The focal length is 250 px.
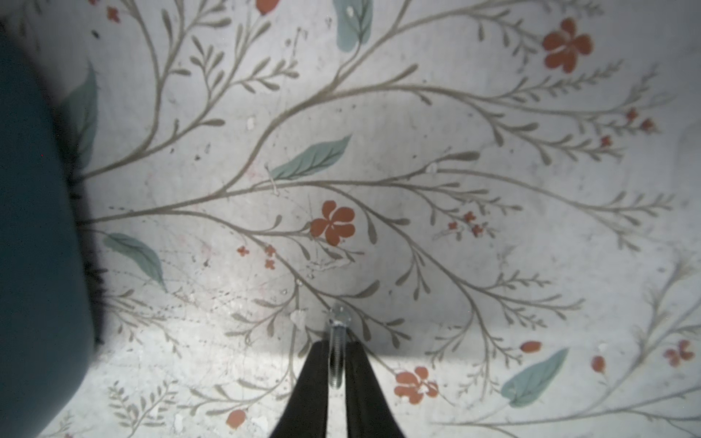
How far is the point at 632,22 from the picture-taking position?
0.077 m

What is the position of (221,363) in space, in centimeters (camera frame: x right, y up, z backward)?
(-5.0, -5.8, -10.3)

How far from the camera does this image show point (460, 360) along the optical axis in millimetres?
103

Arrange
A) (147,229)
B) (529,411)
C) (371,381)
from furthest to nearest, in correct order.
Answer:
(529,411)
(147,229)
(371,381)

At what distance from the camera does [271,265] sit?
0.306 feet

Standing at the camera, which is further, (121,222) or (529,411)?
(529,411)

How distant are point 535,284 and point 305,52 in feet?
0.379

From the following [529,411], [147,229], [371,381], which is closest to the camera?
[371,381]

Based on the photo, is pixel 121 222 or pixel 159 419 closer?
pixel 121 222

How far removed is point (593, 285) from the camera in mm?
96

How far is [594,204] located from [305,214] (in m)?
0.106

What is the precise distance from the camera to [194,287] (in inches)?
3.74

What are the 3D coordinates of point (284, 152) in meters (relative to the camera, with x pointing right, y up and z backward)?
(-0.019, 0.020, -0.084)

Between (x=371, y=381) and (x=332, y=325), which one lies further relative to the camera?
(x=332, y=325)

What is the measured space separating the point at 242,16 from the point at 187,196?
2.27 inches

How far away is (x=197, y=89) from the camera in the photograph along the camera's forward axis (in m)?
0.080

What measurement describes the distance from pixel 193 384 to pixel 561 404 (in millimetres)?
161

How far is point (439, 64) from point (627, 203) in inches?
3.33

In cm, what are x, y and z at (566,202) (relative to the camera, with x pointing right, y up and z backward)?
(8.2, 0.4, -8.9)

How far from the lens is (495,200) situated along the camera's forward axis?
89 millimetres

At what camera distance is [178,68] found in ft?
0.258

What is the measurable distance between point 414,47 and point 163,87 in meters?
0.082

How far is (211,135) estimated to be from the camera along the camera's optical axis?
83mm
